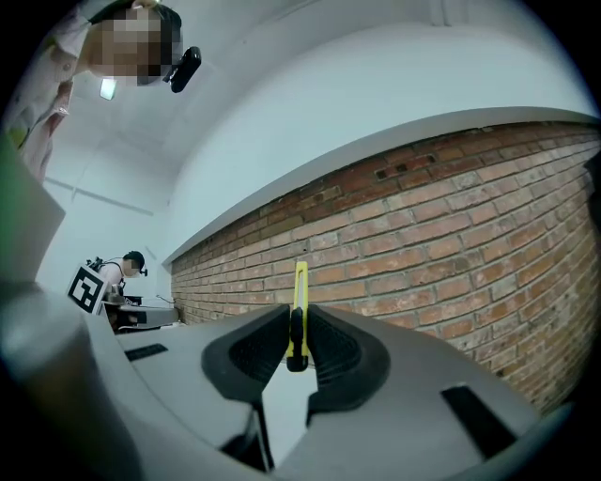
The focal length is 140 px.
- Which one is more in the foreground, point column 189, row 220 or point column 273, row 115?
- It looks like point column 273, row 115 is nearer.
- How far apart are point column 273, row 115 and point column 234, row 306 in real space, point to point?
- That's roughly 1.032 m.
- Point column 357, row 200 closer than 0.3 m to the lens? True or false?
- false
